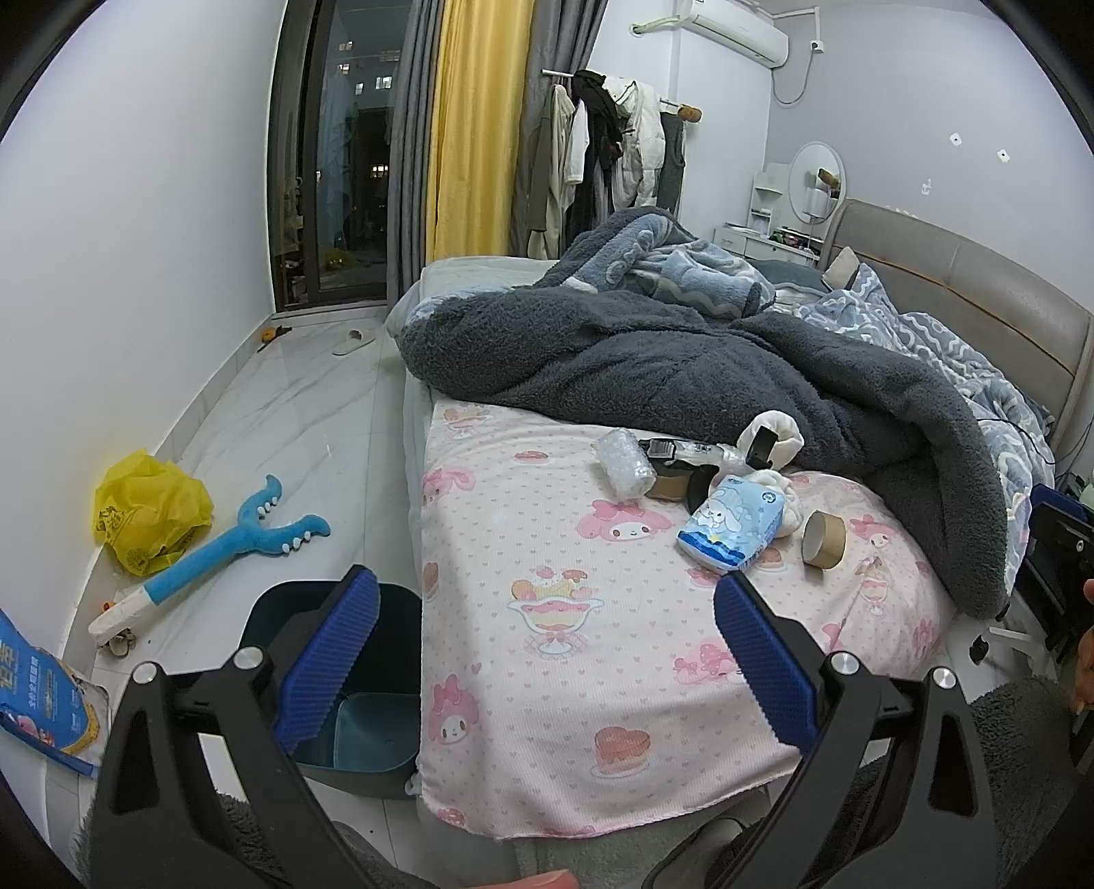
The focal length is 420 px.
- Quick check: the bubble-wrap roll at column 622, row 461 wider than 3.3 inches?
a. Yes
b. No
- b. No
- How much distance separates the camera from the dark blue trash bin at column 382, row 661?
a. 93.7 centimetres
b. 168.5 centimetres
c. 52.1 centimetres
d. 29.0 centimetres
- c. 52.1 centimetres
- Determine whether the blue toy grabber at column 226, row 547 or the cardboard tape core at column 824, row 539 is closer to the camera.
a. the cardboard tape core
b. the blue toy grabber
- a. the cardboard tape core
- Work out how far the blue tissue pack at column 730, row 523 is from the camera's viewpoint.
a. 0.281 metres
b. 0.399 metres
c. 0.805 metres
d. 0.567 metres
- a. 0.281 metres
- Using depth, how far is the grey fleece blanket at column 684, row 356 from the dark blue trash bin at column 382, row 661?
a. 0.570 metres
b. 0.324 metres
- a. 0.570 metres
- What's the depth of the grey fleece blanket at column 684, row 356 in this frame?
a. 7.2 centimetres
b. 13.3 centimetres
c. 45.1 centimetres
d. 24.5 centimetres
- c. 45.1 centimetres
